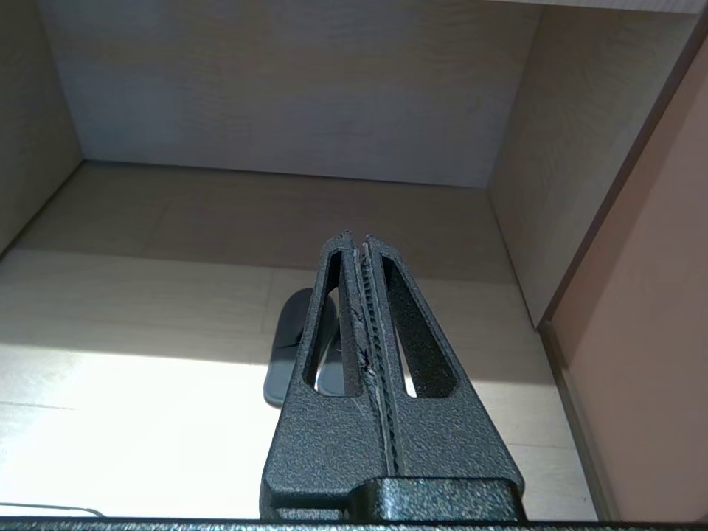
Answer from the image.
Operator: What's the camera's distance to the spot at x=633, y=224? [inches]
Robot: 28.6 in
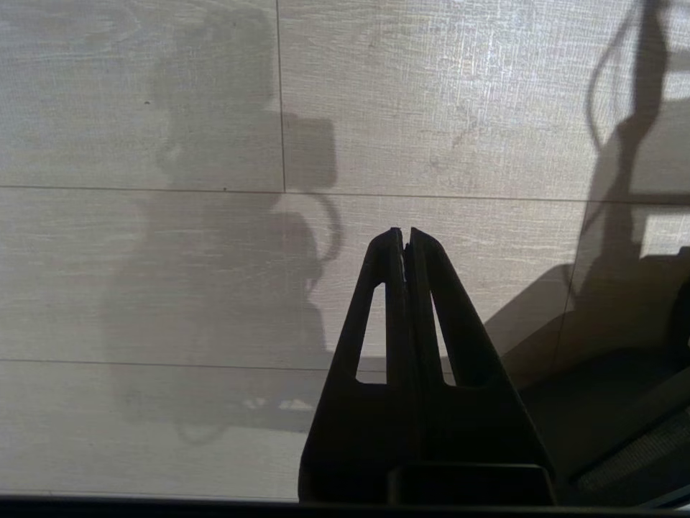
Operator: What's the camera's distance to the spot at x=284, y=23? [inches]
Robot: 15.1 in
